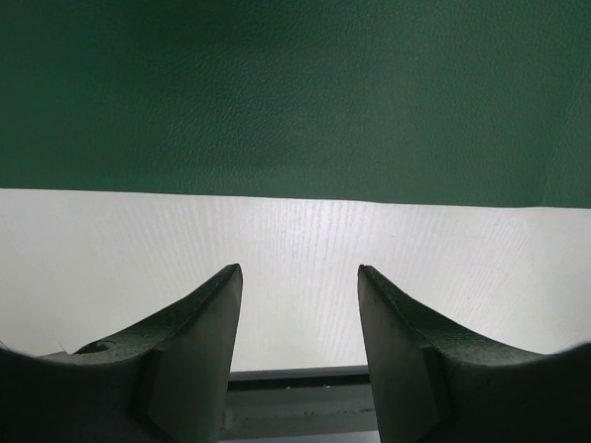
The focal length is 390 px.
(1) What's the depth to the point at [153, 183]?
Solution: 20.4 centimeters
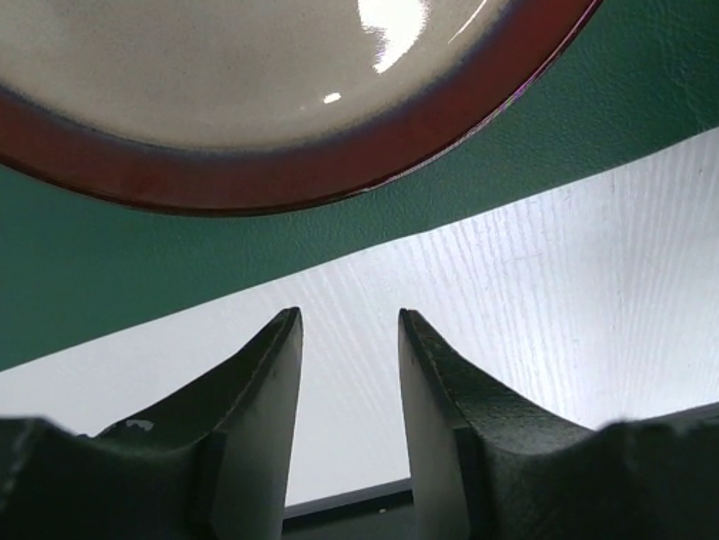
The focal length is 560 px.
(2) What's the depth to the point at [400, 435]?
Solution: 32.2 centimeters
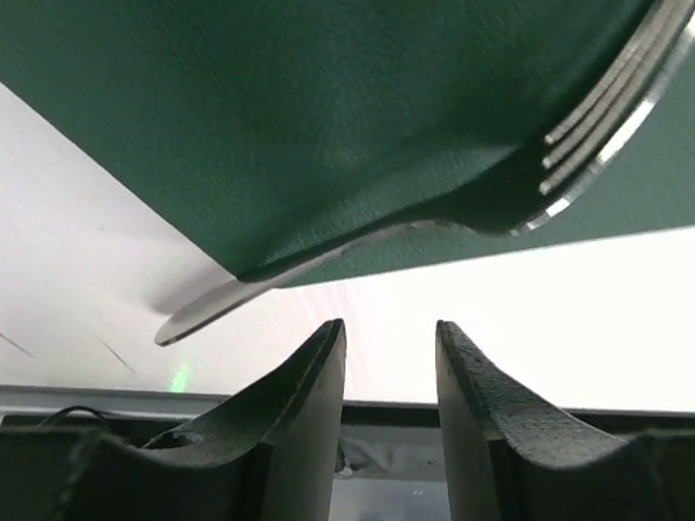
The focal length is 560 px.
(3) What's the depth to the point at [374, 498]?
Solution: 47.2 centimeters
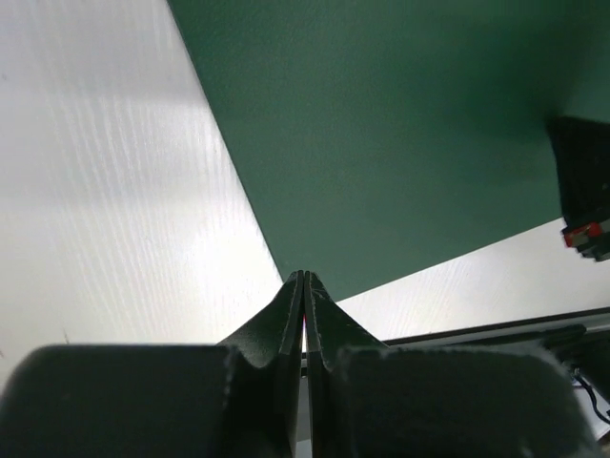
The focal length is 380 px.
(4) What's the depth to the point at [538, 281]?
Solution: 37.1 centimeters
